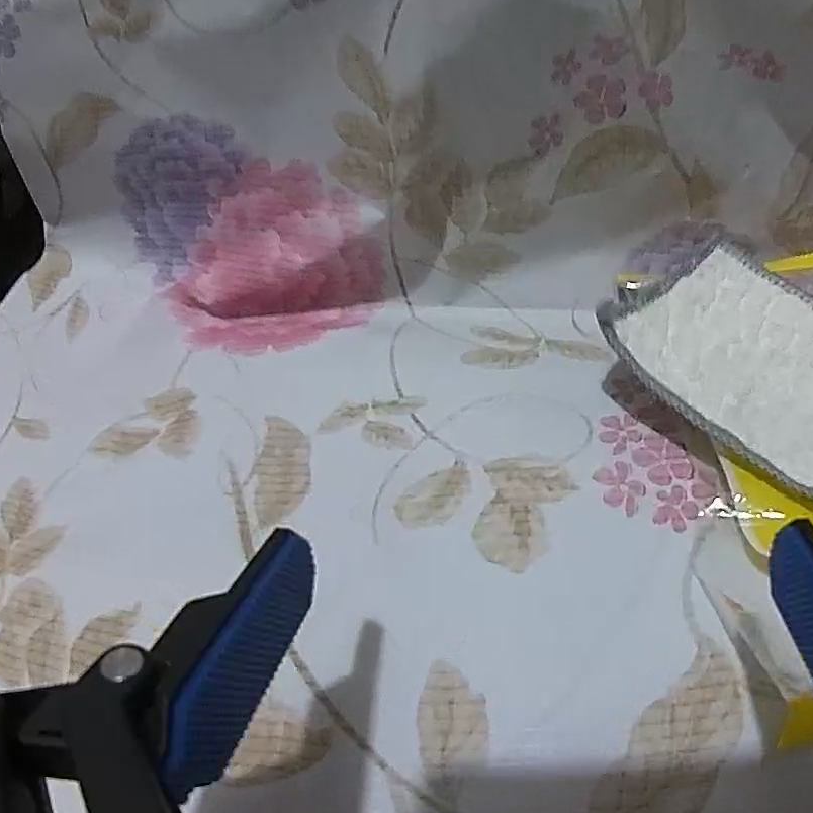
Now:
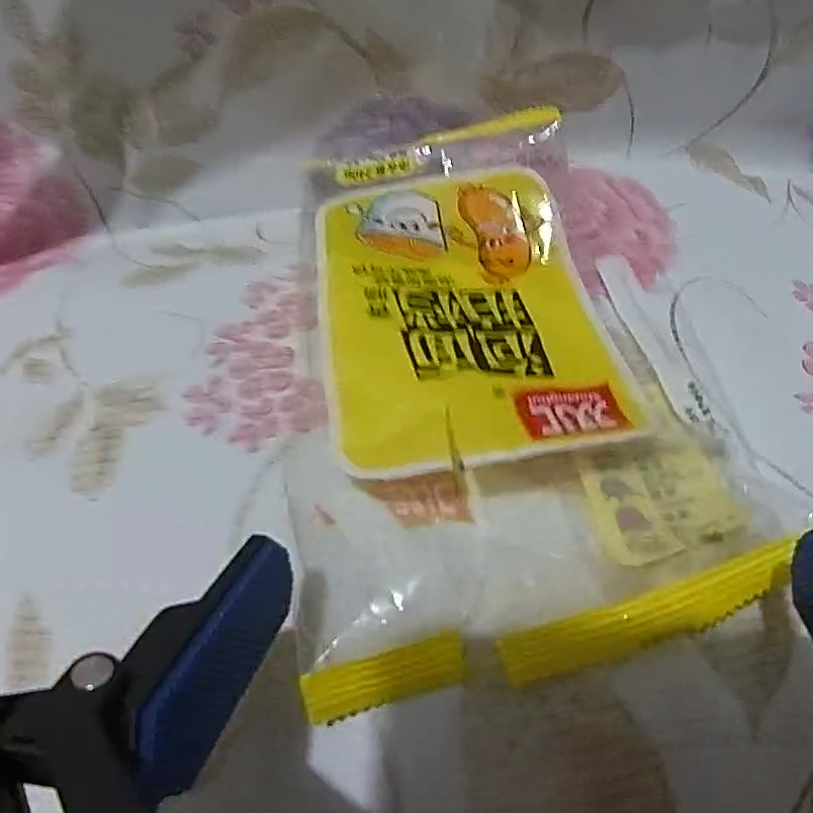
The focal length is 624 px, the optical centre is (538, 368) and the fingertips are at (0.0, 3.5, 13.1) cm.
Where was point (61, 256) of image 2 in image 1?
[353, 319]
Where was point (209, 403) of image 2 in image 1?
[623, 487]
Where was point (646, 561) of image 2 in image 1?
out of view
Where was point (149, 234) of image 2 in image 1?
[455, 313]
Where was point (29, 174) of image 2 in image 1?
[339, 230]
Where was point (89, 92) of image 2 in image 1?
[429, 163]
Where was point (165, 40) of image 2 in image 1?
[516, 131]
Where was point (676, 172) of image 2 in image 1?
out of view
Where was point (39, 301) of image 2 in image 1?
[353, 362]
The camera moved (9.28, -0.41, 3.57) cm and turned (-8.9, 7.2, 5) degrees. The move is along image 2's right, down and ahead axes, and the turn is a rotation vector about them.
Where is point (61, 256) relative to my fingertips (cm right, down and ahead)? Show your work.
Match in image 1: (353, 319)
Lens distortion: too large to triangulate
Depth ≈ 20.4 cm
Right of the camera ≈ -20.2 cm
Down from the camera ≈ -4.7 cm
From the fingertips = (right, down, depth) - fingertips = (-20.2, -4.7, 20.4) - (0.0, 3.5, 13.1) = (-20.2, -8.2, 7.3) cm
Is that point where the fingertips would close? no
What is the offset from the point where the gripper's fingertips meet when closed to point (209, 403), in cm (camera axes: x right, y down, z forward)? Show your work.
Match in image 1: (623, 487)
Lens distortion: too large to triangulate
Depth ≈ 15.3 cm
Right of the camera ≈ -9.0 cm
Down from the camera ≈ 1.0 cm
From the fingertips = (right, down, depth) - fingertips = (-9.0, 1.0, 15.3) - (0.0, 3.5, 13.1) = (-9.0, -2.5, 2.2) cm
Is that point where the fingertips would close? no
